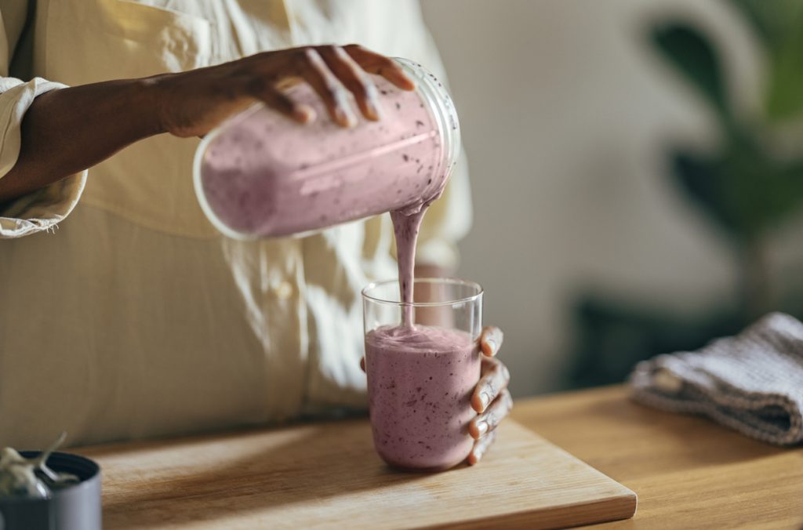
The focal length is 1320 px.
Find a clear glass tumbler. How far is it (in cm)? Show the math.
Location: (423, 371)
Edge pixels: (420, 469), (425, 277)
Size in pixels = sqrt((425 - 420)^2 + (469 - 277)^2) = 192 px
Physical size ≈ 12.3 cm
Depth = focal length * physical size / size in pixels = 1320 * 12.3 / 192 = 84.6 cm
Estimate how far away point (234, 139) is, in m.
0.689
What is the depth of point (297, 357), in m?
0.953
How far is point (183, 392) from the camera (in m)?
0.935
